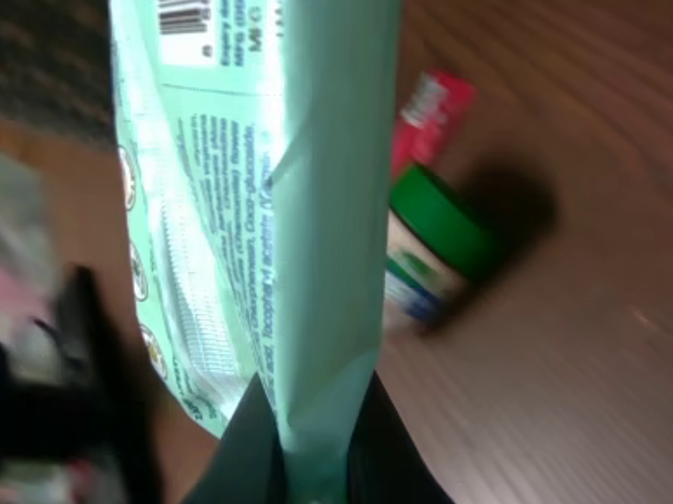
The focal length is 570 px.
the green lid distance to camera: 27.8cm
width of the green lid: 2.6cm
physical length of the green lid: 6.7cm
